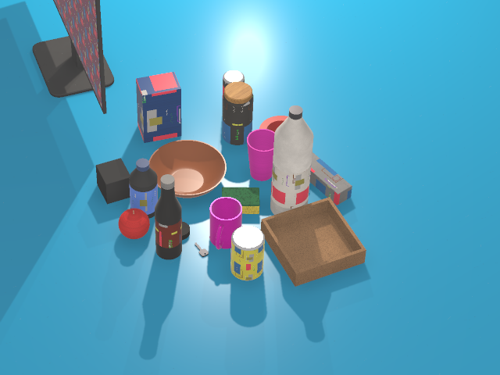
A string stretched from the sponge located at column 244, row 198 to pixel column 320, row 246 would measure 0.21 m.
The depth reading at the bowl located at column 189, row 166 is 3.34 m.
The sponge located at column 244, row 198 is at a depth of 3.23 m.
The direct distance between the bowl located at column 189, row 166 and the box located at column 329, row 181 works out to 0.34 m.
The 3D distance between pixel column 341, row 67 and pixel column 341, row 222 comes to 0.59 m.
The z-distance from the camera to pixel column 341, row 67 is 3.62 m.
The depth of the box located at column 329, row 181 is 3.27 m.
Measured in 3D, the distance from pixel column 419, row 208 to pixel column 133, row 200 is 0.67 m.
